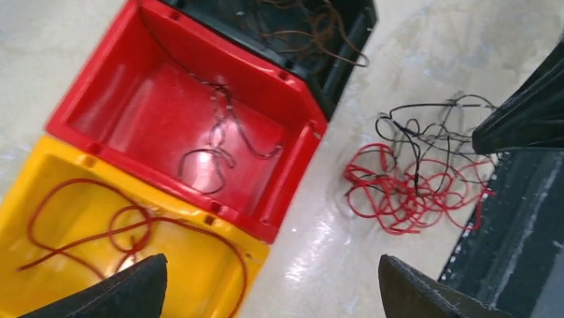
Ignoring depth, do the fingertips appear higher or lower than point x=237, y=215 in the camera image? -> In the camera image, the fingertips appear lower than point x=237, y=215.
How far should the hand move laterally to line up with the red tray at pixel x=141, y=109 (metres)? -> Something like 0.124 m left.
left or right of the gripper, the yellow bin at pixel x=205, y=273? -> Left, no doubt.
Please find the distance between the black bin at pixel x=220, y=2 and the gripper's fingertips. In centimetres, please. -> 30.2 cm away.
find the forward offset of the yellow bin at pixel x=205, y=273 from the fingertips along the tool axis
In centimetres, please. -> 8.9 cm in the pointing direction.
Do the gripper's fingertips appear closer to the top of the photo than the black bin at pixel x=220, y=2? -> No.
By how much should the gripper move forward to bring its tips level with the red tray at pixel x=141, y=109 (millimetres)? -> Estimated 198 mm.
